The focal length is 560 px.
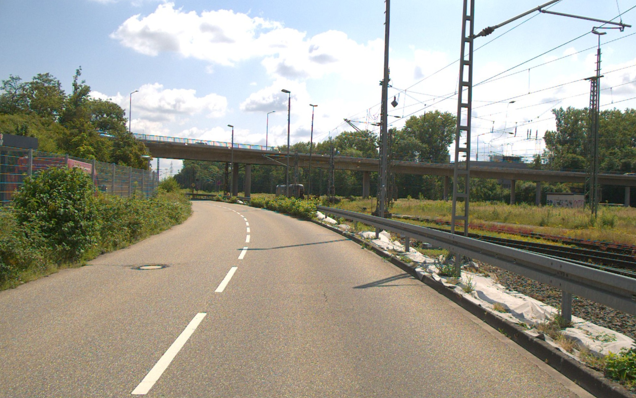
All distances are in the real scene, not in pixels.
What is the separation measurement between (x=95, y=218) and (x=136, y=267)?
5.82ft

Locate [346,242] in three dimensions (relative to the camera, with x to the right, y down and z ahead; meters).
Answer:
(0.91, 1.29, 17.60)

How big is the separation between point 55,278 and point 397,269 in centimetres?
640

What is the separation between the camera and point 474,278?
10162 mm

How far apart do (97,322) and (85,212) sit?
5943mm

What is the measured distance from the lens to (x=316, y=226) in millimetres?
25412

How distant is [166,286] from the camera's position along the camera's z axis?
929cm

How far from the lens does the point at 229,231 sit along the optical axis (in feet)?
71.7

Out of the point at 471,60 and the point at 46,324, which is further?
the point at 471,60

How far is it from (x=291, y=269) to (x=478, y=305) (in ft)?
15.2

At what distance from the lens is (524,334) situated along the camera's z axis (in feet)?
19.5

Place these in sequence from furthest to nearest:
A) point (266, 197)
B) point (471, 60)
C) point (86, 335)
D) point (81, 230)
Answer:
point (266, 197) → point (471, 60) → point (81, 230) → point (86, 335)

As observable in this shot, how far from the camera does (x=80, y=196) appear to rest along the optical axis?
11.7 meters

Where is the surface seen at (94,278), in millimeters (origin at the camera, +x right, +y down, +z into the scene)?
(-3963, 1351, 10002)

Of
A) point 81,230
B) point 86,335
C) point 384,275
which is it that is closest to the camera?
point 86,335

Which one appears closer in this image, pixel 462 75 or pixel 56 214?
pixel 56 214

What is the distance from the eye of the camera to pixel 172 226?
23.9 m

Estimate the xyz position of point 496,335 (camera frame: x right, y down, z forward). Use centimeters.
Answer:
(191, 139, 597)

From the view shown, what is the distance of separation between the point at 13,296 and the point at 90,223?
407 centimetres

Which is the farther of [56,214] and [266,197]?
[266,197]

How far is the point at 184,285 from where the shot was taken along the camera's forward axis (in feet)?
30.6

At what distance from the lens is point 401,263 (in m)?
12.0

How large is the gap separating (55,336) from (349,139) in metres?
38.0
